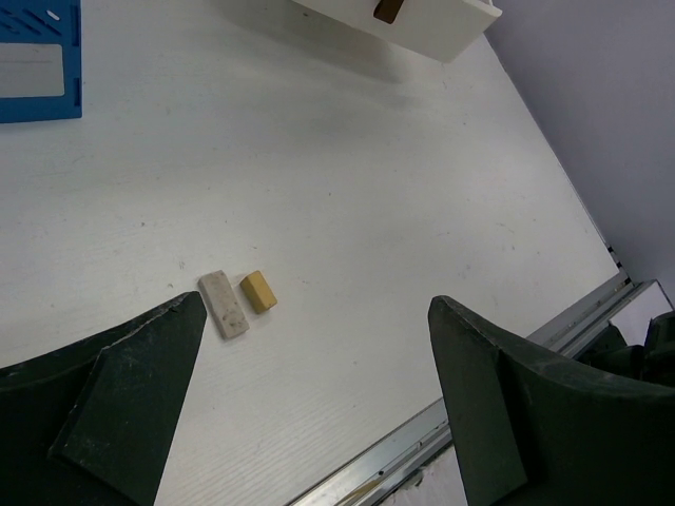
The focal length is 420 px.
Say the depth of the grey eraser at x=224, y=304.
33.0 centimetres
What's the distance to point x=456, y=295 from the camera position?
47.0 centimetres
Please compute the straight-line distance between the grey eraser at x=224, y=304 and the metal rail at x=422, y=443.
22.4 centimetres
